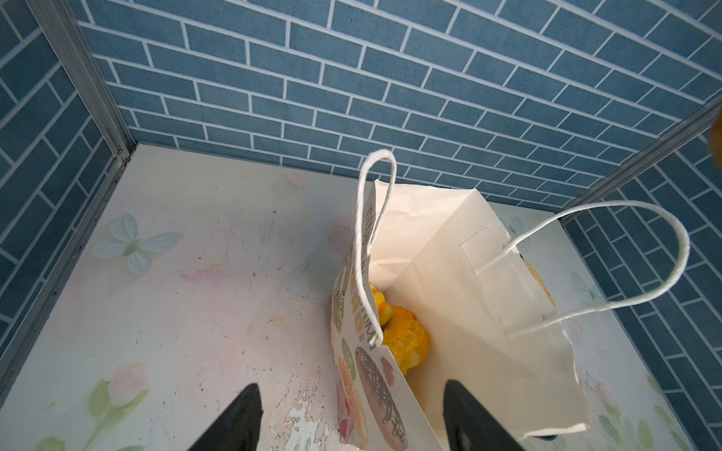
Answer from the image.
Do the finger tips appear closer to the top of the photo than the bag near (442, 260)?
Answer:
no
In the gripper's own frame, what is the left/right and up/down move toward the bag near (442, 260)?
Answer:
10.9 centimeters to the right, 5.9 centimeters down
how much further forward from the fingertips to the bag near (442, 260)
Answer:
around 19.4 centimeters
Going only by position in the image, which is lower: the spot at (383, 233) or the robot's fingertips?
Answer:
the robot's fingertips
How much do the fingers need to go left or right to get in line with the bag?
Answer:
10.9 centimeters to the right
